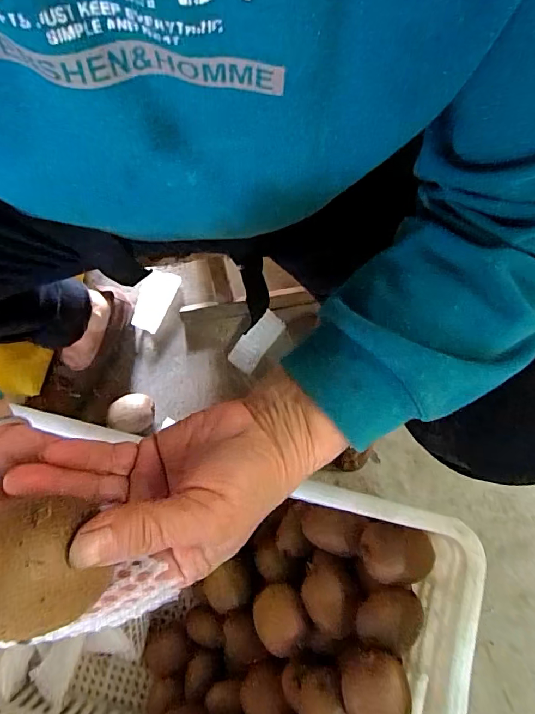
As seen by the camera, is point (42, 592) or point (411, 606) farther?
point (411, 606)

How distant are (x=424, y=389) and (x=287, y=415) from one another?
7.4 cm

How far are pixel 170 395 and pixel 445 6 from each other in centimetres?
57.1

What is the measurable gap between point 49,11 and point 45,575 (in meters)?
0.199

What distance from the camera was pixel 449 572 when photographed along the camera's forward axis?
1.235 feet

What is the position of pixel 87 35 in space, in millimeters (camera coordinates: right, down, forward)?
(-64, -115, 156)

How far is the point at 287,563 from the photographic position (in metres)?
0.485

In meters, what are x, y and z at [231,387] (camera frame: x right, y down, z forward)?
(-0.054, 0.046, 0.647)

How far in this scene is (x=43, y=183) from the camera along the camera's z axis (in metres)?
0.231

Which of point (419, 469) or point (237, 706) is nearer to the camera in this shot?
point (237, 706)

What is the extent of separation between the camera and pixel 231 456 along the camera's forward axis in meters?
0.213

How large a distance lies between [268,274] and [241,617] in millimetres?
464

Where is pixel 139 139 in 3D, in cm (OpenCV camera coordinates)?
(-6.0, -10.1, 20.2)

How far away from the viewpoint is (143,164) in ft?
0.709

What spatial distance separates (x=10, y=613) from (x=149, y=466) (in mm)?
99

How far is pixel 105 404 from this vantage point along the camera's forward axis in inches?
25.86

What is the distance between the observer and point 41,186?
23.4 cm

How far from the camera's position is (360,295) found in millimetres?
255

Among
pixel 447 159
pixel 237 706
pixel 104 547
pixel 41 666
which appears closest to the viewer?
pixel 104 547

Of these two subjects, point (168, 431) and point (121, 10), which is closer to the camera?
point (121, 10)

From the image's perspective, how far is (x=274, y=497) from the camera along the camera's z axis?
0.714ft

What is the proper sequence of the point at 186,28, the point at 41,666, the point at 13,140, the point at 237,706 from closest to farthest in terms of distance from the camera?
1. the point at 186,28
2. the point at 13,140
3. the point at 237,706
4. the point at 41,666
